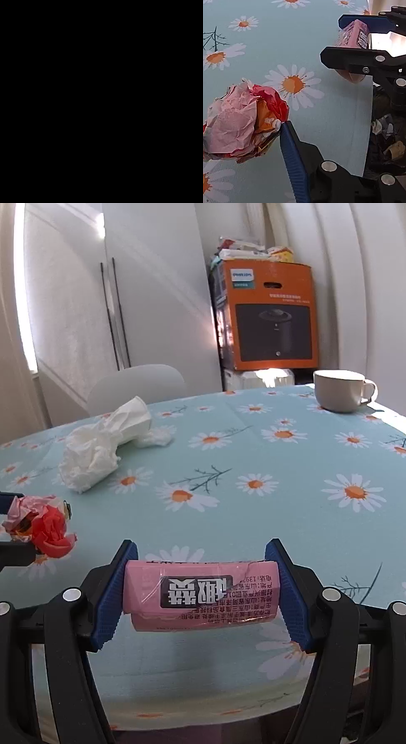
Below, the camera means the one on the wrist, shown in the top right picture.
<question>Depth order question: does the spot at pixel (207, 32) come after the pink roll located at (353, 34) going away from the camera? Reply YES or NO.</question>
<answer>YES.</answer>
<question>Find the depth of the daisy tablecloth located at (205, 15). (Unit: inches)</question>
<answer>About 11.1 in.</answer>
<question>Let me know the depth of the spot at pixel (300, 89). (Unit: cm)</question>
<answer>About 21.2 cm.</answer>
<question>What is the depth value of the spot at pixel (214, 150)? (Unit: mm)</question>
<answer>About 104 mm.</answer>
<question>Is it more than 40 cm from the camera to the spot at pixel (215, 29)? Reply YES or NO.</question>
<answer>NO.</answer>
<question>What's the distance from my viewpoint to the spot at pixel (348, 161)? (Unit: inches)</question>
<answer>About 6.8 in.</answer>
